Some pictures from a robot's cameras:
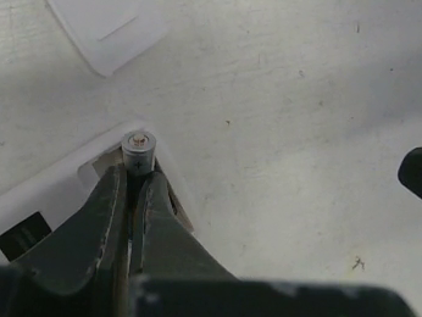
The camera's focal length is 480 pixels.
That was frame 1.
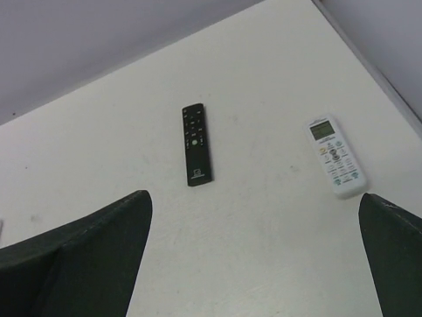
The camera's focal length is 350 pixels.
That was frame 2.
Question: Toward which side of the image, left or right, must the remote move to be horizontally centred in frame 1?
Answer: right

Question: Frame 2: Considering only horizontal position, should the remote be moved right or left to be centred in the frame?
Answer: left

